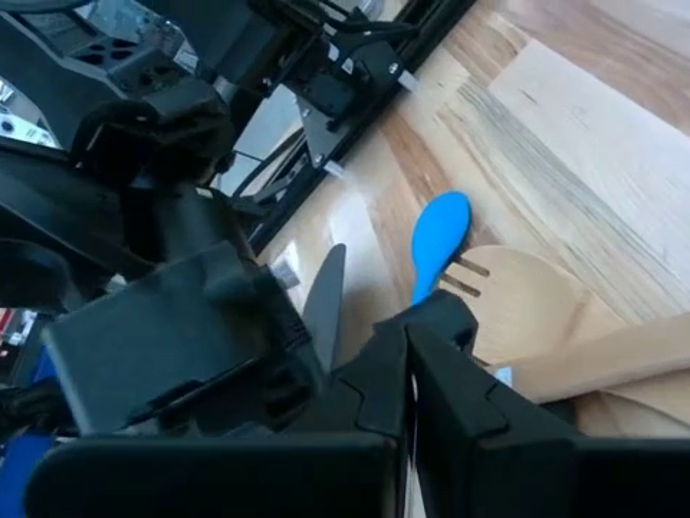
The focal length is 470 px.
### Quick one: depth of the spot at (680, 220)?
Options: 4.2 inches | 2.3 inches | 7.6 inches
7.6 inches

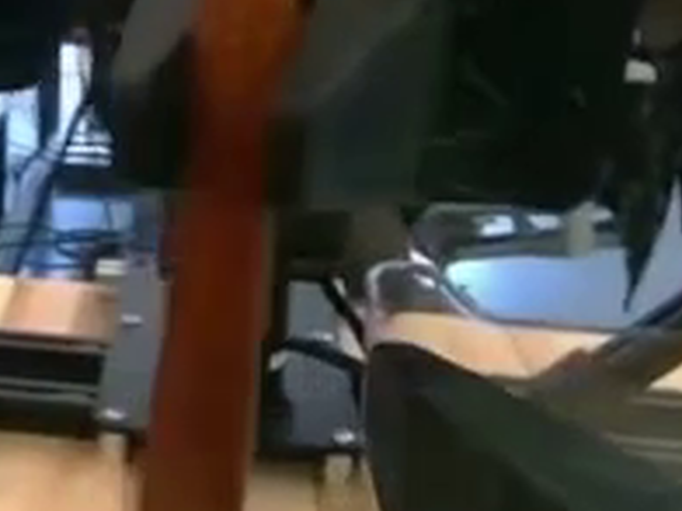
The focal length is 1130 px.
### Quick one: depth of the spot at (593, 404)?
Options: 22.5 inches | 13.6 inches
22.5 inches

